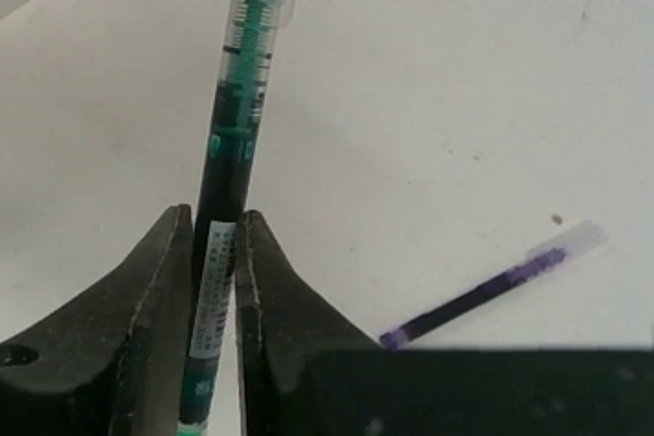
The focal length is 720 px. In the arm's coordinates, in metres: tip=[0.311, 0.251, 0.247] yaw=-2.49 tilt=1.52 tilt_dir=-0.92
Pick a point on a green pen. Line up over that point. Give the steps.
Green pen: at (241, 63)
Going straight down, the gripper lands at: (214, 226)
Offset right in the image ≈ 0.005 m
Offset up in the image ≈ 0.016 m
Image right, in the arm's axes = (cos(yaw), sin(yaw)) = (cos(-2.49), sin(-2.49)) = (-0.795, -0.606)
Image up, in the arm's axes = (-sin(yaw), cos(yaw)) = (0.606, -0.795)
Move = offset right * image right + offset up * image up = 0.005 * (-0.795, -0.606) + 0.016 * (0.606, -0.795) = (0.006, -0.016) m
Goal = tip + move = (0.311, 0.251) + (0.006, -0.016) = (0.317, 0.235) m
Length of the move = sqrt(0.006^2 + (-0.016)^2) = 0.017 m
Already lined up (within 0.02 m)? 0.017 < 0.02, so yes
